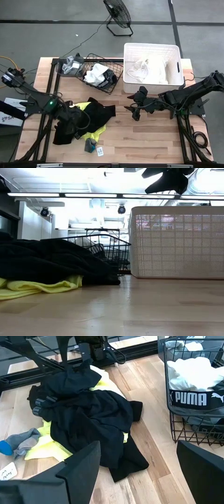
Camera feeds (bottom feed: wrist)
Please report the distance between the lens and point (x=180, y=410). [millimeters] 331 mm.
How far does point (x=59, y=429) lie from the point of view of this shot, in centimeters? 35.7 cm.
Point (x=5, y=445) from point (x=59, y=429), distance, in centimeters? 10.9 cm.
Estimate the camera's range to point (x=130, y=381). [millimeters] 507 mm.
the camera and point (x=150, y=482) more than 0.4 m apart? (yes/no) No.
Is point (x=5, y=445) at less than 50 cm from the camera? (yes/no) Yes.
